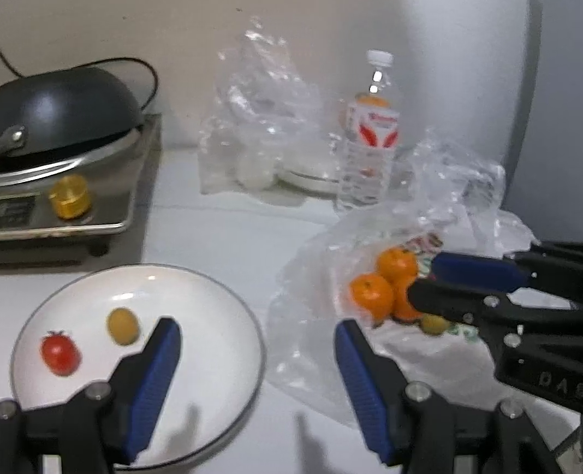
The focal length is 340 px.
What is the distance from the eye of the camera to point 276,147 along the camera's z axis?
0.409m

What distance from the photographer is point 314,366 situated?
0.231m

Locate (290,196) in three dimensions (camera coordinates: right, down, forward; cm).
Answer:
(-0.1, -6.1, 49.7)

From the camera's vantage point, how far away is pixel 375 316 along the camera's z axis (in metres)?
0.266

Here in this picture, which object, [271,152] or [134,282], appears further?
[271,152]

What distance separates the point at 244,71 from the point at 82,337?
1.185ft

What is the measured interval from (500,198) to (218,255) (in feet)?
1.209

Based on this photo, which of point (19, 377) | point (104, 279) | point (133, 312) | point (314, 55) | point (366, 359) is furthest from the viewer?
point (314, 55)

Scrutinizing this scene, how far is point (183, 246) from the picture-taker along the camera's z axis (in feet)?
1.164

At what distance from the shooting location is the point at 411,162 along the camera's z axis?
15.25 inches

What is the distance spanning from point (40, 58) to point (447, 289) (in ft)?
2.541

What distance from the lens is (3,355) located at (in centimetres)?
18.2

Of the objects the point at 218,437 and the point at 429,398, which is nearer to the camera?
the point at 429,398

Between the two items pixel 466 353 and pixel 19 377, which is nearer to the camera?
pixel 19 377

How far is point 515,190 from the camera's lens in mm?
674

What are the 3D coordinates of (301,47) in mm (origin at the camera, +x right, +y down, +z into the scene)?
(29, -391, 616)

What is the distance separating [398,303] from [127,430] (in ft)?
0.837

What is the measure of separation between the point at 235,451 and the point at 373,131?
35.2cm

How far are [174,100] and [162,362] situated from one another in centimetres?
63.9

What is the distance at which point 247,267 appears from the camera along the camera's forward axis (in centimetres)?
33.7

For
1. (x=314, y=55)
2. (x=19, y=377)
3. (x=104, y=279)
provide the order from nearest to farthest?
1. (x=19, y=377)
2. (x=104, y=279)
3. (x=314, y=55)

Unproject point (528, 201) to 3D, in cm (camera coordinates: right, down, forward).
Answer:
(55.8, -8.3, 63.8)

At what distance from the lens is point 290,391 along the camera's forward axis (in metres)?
0.215
